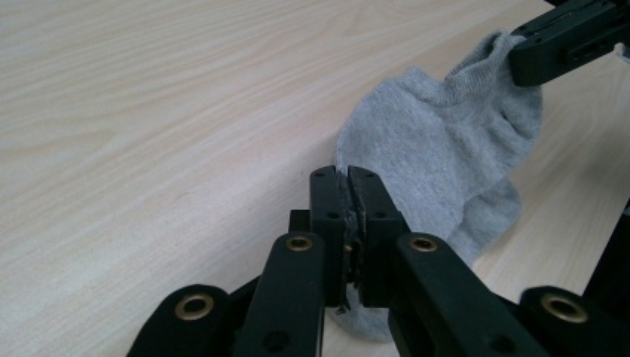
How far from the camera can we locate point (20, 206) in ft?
0.496

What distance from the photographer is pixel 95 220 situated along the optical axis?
6.06 inches

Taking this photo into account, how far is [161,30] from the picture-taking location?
0.241m

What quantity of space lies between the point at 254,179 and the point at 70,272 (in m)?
0.094

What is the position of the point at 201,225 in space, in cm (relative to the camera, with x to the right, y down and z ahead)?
(-5.7, 2.3, 16.2)

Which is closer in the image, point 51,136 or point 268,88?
point 51,136

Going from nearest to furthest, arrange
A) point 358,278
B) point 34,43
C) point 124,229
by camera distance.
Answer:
point 358,278
point 124,229
point 34,43

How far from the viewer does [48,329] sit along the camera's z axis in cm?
12.7

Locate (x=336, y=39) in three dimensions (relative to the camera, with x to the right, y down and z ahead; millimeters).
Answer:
(18, -119, 274)

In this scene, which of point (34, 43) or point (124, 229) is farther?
point (34, 43)

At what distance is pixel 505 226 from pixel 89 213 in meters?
0.224

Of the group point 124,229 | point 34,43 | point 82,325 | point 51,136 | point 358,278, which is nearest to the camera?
point 358,278

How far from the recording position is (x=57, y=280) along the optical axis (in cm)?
13.7

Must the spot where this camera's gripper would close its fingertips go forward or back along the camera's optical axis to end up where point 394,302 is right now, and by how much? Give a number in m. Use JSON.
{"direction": "back", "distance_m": 0.035}

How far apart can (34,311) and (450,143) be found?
19.8 centimetres

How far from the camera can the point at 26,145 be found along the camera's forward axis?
0.555ft

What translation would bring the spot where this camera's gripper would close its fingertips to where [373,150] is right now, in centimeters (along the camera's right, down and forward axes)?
(1.8, -2.0, 3.8)

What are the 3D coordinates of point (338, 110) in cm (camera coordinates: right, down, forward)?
(1.6, -4.8, 22.6)

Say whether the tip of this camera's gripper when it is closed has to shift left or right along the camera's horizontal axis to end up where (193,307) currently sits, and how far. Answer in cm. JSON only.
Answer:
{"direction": "left", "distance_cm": 3.3}

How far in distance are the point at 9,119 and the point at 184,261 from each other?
0.130 meters

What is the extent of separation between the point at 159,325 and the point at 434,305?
48 mm

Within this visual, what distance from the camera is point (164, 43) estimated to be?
0.764 feet

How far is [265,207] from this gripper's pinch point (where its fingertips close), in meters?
0.071

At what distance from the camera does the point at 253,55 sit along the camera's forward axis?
24.3cm

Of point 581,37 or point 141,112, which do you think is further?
point 141,112

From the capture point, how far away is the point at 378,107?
15.0 cm

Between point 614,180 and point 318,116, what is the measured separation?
22.4 cm
